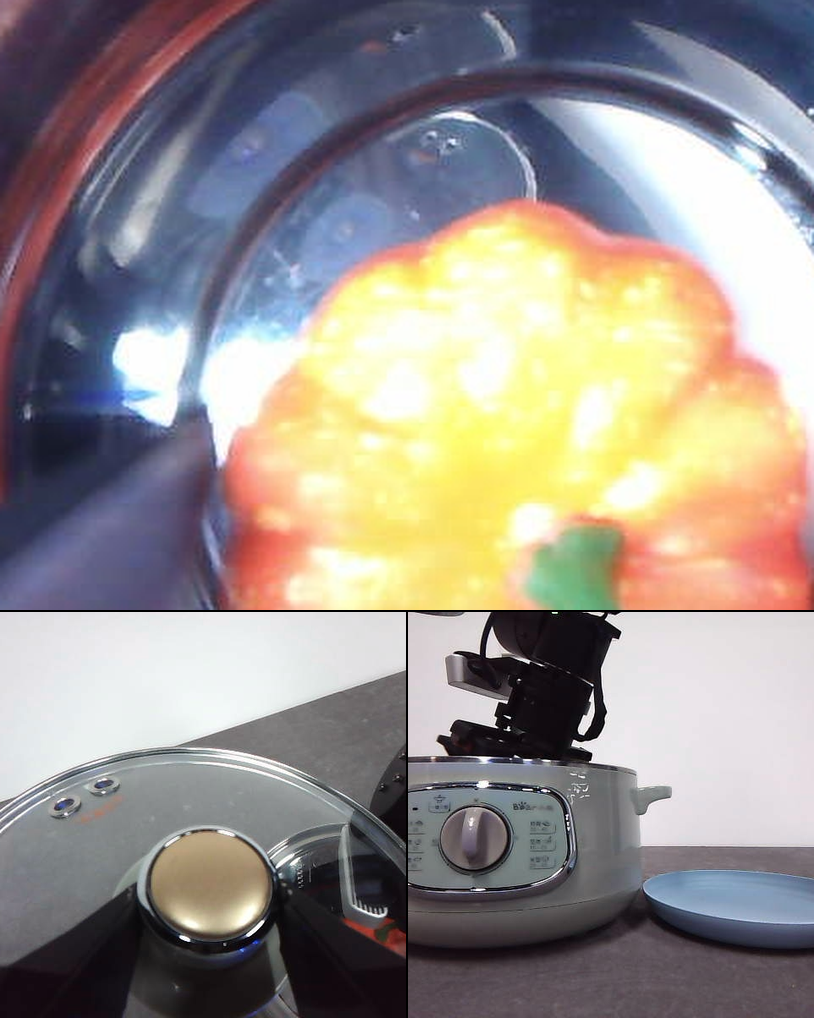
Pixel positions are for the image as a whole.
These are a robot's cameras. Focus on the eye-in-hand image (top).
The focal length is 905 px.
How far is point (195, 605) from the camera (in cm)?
15.2
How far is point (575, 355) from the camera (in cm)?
11.0
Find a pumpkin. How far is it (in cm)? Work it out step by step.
Location: (517, 458)
Edge pixels: (227, 463), (806, 463)
Span in pixels = 806 - 227 = 579 px
Actual span: about 7.1 cm
Distance from the camera = focal length * actual span / span in pixels = 905 * 7.1 / 579 = 11.1 cm
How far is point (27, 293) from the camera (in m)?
0.146
